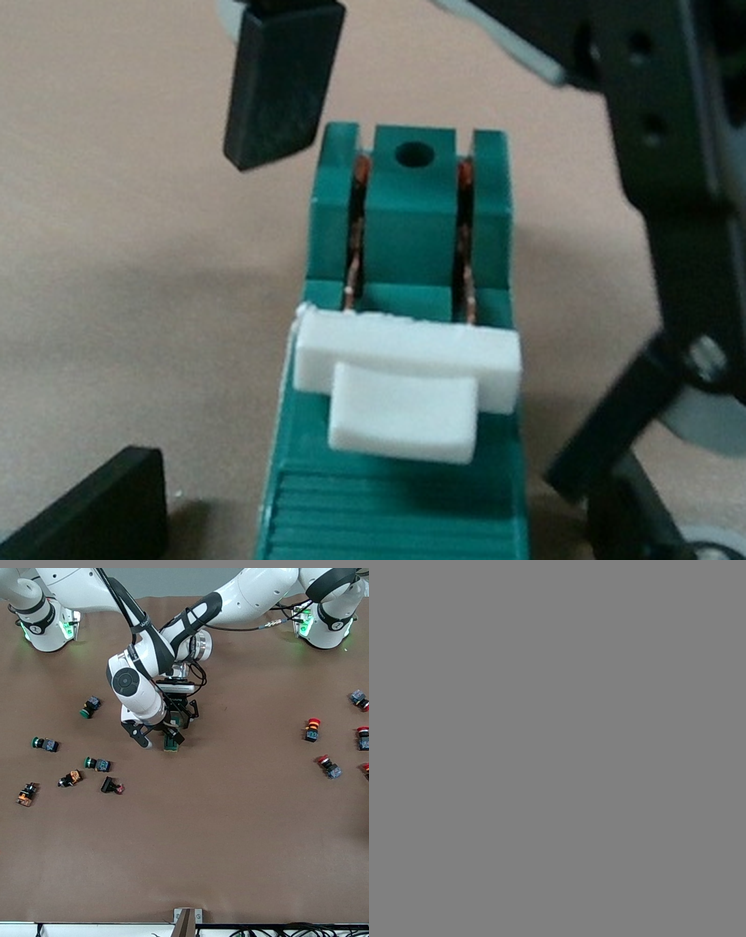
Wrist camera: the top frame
EE vertical move in image to aim at the white lever at (408,386)	up
the white lever at (408,386) offset left or right (centimeters; positive means right)	1
